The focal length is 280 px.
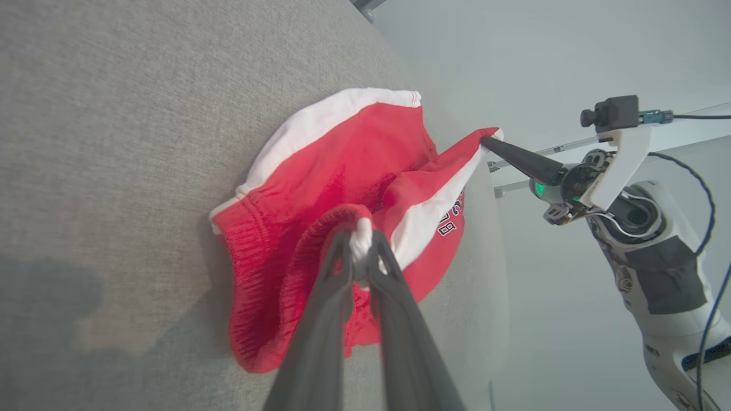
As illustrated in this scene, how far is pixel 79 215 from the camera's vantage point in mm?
106

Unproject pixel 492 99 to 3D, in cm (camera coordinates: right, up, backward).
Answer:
(39.1, 37.2, -86.3)

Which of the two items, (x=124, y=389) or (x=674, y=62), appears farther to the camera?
(x=674, y=62)

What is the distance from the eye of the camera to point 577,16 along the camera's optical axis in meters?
0.608

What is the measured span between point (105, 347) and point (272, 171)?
0.371 ft

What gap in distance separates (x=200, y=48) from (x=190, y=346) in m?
0.166

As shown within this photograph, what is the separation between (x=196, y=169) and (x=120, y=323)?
0.078m

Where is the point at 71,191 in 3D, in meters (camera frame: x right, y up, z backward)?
(-0.116, 0.011, -0.104)

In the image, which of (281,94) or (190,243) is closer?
(190,243)

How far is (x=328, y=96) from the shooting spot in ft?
0.842

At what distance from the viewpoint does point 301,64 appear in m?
0.236

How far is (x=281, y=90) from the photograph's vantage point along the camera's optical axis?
20.9 centimetres

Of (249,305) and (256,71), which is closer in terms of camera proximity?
(249,305)

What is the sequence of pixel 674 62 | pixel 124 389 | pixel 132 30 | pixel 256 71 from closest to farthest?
pixel 124 389, pixel 132 30, pixel 256 71, pixel 674 62

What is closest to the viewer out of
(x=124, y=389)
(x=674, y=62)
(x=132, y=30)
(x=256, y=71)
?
(x=124, y=389)

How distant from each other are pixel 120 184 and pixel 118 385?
84mm

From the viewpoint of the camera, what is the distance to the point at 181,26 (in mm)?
155

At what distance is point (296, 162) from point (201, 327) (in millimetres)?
111

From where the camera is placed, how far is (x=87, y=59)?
11.5 cm

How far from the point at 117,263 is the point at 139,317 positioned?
0.082 feet

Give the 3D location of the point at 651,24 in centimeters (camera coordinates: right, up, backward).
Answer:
(68.0, 46.4, -61.7)

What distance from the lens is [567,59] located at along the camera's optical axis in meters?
0.725

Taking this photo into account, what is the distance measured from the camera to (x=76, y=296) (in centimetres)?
10.1
